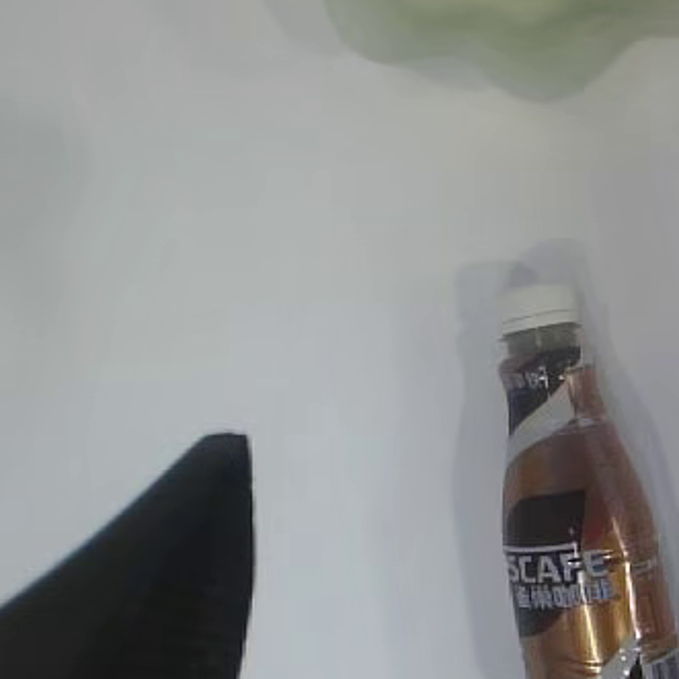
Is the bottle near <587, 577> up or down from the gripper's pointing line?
It's down.

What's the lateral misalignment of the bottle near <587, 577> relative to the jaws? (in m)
Just about 0.044 m to the right.

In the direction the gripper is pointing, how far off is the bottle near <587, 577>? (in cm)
Something like 19.0 cm.

